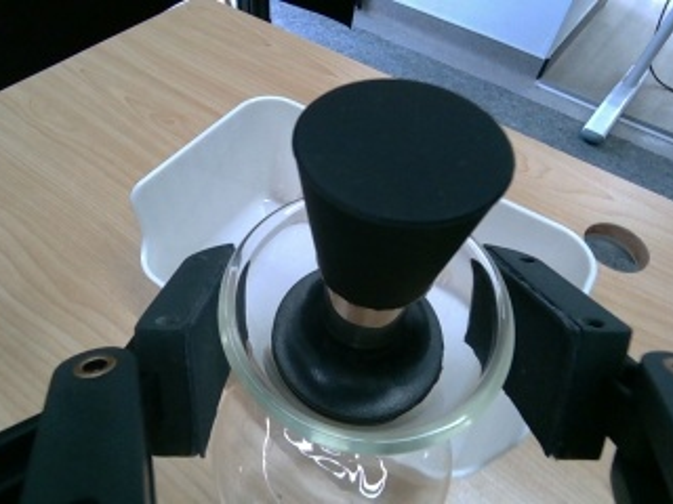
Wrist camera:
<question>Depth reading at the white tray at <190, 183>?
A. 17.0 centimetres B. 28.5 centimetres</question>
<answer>B</answer>
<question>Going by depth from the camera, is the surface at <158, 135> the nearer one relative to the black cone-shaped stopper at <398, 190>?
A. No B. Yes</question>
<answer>A</answer>
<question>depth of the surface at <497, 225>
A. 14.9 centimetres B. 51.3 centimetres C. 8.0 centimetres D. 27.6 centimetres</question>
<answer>D</answer>
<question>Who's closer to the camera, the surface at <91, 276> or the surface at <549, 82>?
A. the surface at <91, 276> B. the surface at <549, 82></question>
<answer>A</answer>
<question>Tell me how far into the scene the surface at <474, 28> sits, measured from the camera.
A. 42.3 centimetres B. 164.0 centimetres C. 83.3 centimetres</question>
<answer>B</answer>
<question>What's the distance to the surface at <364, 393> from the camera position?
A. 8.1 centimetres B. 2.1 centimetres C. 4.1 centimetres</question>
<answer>A</answer>
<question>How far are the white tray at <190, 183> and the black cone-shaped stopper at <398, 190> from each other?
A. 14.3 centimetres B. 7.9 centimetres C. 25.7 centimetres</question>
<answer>C</answer>
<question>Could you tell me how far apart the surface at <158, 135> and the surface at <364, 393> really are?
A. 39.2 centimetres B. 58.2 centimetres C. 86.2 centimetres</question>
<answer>A</answer>
